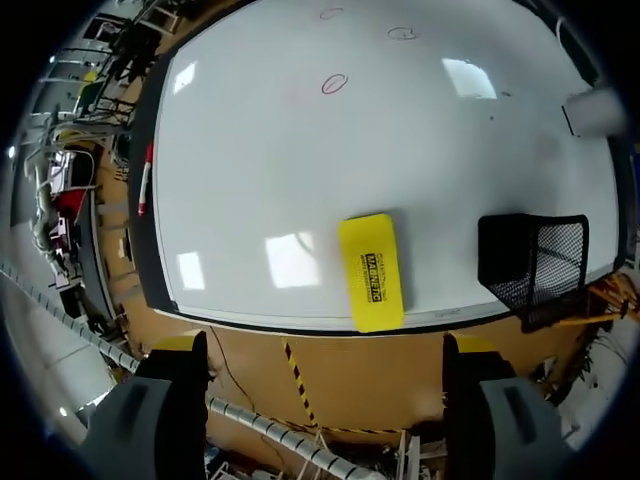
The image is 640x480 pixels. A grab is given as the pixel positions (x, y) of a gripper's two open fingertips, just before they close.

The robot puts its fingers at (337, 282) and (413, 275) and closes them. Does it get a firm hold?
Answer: Yes

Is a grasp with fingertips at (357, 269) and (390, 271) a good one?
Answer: No

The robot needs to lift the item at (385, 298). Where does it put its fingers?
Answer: [[339, 276], [410, 266]]

